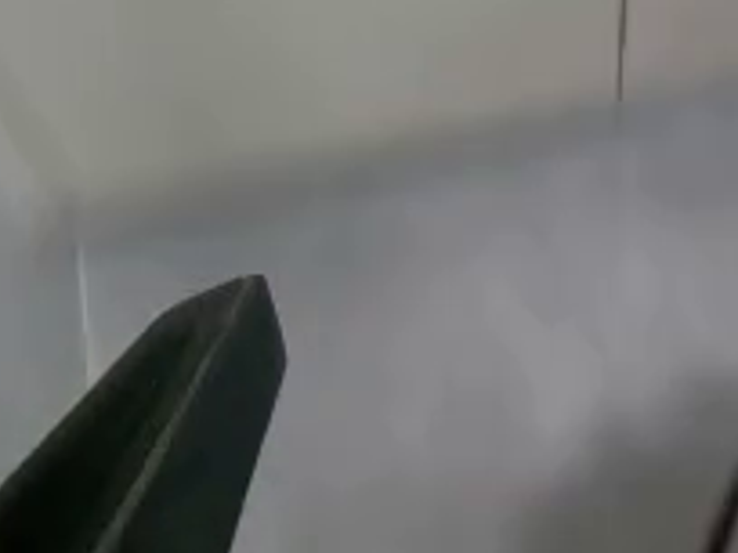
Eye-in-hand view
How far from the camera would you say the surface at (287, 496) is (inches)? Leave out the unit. 34.4
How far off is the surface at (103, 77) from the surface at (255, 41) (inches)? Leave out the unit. 3.9
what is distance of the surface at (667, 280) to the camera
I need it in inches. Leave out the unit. 35.8
